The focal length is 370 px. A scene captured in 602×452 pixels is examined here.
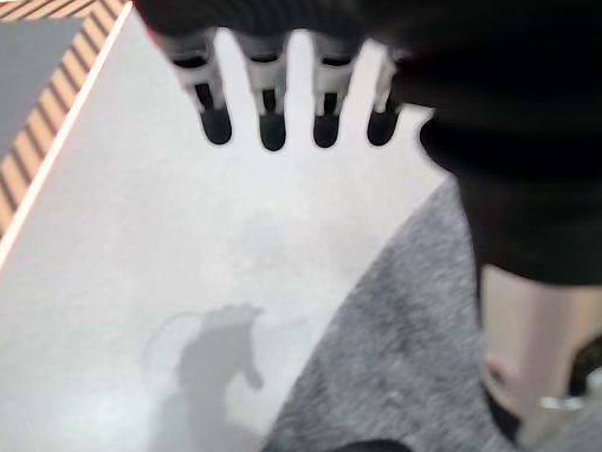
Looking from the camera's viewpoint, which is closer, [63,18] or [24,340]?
[24,340]

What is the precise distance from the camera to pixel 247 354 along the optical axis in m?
0.62

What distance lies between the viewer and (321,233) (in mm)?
725

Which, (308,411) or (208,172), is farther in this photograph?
(208,172)

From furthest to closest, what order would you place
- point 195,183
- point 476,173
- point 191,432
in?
point 195,183 → point 191,432 → point 476,173

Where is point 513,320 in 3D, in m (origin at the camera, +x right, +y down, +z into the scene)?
(0.048, 0.021, 0.083)

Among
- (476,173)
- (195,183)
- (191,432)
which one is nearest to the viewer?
(476,173)

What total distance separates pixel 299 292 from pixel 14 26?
3.414ft

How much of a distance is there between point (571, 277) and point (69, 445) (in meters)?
0.73

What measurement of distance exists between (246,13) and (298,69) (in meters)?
0.91

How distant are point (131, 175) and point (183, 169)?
11.0 centimetres

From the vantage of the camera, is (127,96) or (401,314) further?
(127,96)

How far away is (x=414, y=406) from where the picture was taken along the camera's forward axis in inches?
23.09

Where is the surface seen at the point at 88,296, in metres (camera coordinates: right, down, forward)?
(-0.392, 0.131, 0.673)

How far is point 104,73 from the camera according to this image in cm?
92.5

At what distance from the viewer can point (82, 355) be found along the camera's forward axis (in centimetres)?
62.6

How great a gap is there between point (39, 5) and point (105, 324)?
0.93 metres

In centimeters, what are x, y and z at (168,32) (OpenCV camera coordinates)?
(-2.8, -4.1, 8.1)

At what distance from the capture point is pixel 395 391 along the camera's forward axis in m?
0.60

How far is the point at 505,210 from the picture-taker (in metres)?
0.07

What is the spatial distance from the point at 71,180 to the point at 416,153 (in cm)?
73.7

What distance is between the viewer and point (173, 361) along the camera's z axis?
0.62 metres

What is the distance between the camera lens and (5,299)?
0.67 meters
